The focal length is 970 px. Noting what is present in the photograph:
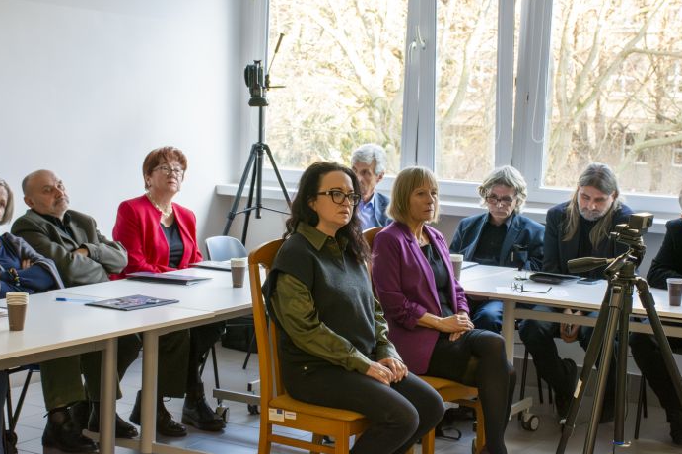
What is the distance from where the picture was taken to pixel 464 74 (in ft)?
19.1

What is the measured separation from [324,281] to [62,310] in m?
0.94

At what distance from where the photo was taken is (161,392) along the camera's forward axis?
166 inches

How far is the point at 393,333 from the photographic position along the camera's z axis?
12.0 feet

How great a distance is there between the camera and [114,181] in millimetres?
5541

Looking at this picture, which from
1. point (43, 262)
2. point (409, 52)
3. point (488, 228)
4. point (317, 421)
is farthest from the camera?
point (409, 52)

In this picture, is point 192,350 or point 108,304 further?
point 192,350

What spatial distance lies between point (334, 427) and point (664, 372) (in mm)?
1977

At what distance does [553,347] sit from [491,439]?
3.81 feet

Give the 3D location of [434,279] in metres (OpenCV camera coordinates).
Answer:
(0.36, 0.20, 3.78)

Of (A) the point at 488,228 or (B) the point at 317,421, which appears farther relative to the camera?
(A) the point at 488,228

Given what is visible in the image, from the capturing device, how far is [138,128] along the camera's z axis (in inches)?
225

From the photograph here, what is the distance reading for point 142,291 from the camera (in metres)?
3.82

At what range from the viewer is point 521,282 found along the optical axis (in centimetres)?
428

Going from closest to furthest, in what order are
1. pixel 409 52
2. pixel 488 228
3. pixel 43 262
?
1. pixel 43 262
2. pixel 488 228
3. pixel 409 52

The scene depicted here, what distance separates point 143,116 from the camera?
18.9 feet

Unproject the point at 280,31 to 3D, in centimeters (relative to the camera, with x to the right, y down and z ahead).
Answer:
(-40, -131, 646)

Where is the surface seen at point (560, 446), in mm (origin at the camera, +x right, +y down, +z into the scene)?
(690, 691, 3057)

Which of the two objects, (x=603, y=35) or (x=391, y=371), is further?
(x=603, y=35)

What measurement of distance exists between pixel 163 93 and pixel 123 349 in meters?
2.29

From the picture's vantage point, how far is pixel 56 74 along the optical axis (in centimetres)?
512

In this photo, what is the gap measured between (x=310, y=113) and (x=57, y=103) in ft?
5.97

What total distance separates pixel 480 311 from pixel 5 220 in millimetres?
2194
